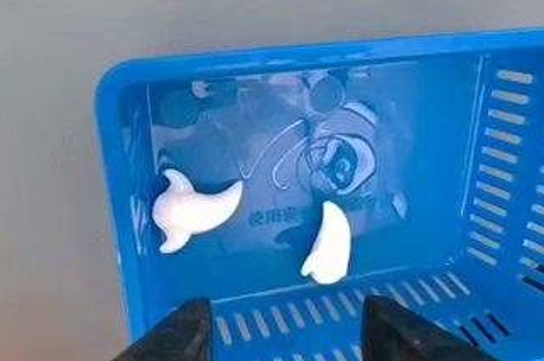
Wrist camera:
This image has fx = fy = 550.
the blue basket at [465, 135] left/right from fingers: Right by 8 cm.
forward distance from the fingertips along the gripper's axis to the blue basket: 11 cm.
